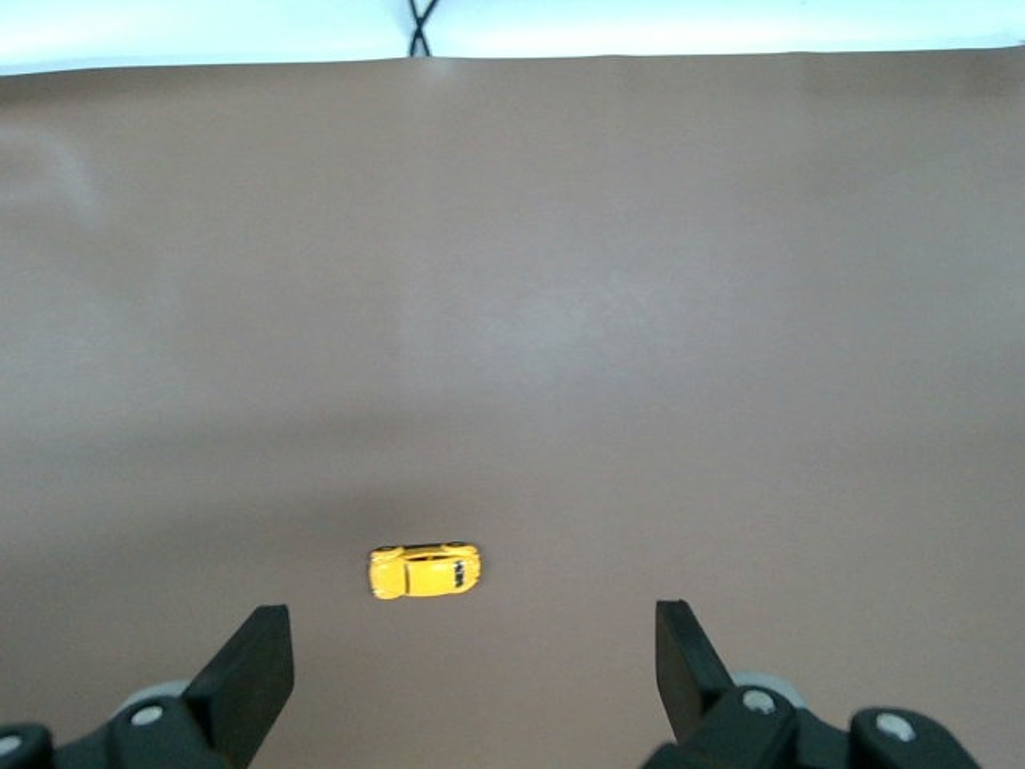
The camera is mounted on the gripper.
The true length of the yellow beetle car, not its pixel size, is 0.107 meters.
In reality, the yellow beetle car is 0.048 meters wide.
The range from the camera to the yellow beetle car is 0.584 meters.
